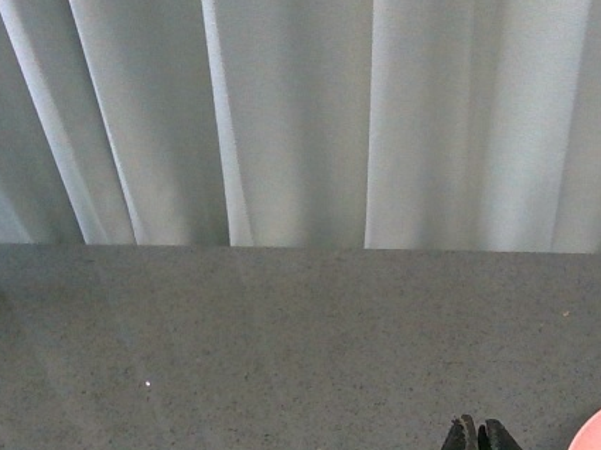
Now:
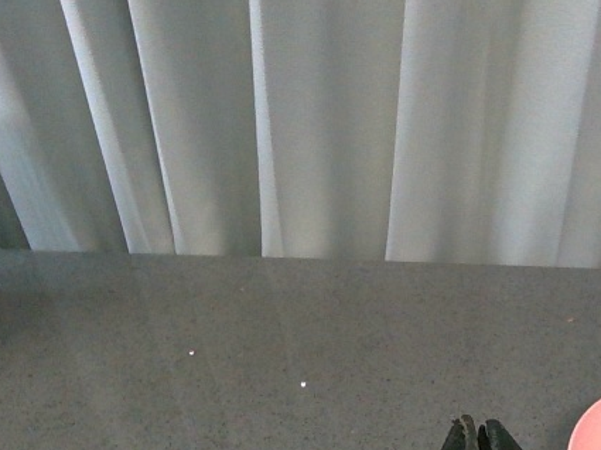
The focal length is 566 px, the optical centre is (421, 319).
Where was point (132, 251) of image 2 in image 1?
[87, 240]
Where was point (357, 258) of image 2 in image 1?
[334, 246]
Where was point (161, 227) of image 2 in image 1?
[119, 215]
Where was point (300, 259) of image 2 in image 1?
[272, 248]
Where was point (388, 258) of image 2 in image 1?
[367, 244]
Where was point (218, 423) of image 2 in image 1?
[167, 442]
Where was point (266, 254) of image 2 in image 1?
[234, 242]
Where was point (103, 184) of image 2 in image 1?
[53, 169]
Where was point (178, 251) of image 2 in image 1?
[138, 239]
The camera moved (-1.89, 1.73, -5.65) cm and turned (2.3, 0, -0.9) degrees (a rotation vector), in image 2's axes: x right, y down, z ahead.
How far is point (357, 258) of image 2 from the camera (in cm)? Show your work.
Match in image 1: (334, 246)
Lens distortion: small
Corrected for the turn = (334, 246) rotated by (-2.3, 0, 0.9) degrees = (335, 268)
Parallax in x = 335 - 357 = -22 px
Pixels from centre = 335 - 421 = -86 px
Depth = (focal length * move right - pixels from centre * move ahead) / parallax = (566 * (-1.89) - (-86) * (-5.65)) / (-22) = (-1069.74 - 485.9) / (-22) = -1555.64 / (-22) = 70.7 cm
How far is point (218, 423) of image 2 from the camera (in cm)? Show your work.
Match in image 1: (167, 442)
Lens distortion: small
Corrected for the turn = (167, 442) rotated by (-2.3, 0, 0.9) degrees = (162, 462)
Parallax in x = 162 - 218 = -56 px
Pixels from centre = 162 - 421 = -259 px
Depth = (focal length * move right - pixels from centre * move ahead) / parallax = (566 * (-1.89) - (-259) * (-5.65)) / (-56) = (-1069.74 - 1463.35) / (-56) = -2533.09 / (-56) = 45.2 cm
